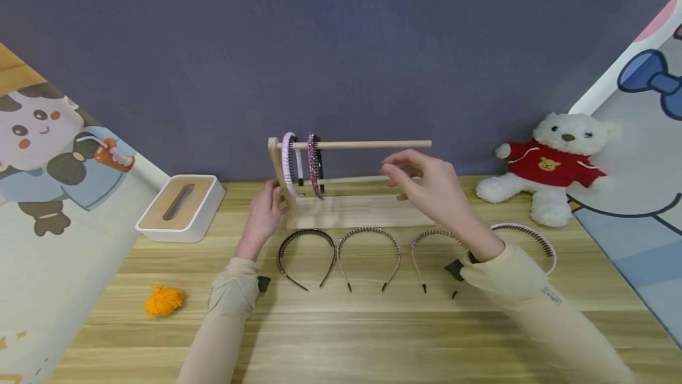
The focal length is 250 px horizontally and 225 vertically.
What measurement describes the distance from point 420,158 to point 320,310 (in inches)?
13.45

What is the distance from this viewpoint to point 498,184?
57.2 cm

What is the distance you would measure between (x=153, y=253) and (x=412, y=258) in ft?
1.803

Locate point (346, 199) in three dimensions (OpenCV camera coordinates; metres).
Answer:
(0.020, 0.021, 0.615)

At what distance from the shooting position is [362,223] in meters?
0.564

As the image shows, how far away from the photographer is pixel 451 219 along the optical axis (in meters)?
0.296

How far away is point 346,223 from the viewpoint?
567mm

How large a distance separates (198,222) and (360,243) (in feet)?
1.184

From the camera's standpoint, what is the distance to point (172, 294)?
45.1 cm

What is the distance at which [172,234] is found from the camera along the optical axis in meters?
0.525

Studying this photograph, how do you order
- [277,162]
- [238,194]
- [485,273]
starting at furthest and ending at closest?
[238,194] > [277,162] > [485,273]

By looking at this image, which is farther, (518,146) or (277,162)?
(518,146)

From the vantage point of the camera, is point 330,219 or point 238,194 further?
point 238,194

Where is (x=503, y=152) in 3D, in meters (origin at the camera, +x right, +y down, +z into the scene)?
(0.396, -0.107, 0.596)

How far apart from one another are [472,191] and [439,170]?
39.3 cm

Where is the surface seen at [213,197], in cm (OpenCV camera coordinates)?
(-30.0, 1.4, 60.0)

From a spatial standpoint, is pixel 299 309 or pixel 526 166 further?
pixel 526 166

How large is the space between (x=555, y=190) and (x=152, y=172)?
0.954 metres

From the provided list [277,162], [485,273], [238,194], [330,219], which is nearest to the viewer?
[485,273]

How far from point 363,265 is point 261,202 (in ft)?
0.794

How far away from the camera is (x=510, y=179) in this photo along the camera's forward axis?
1.893 feet

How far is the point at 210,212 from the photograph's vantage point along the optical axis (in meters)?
0.593

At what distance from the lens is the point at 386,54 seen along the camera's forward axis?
23.45 inches
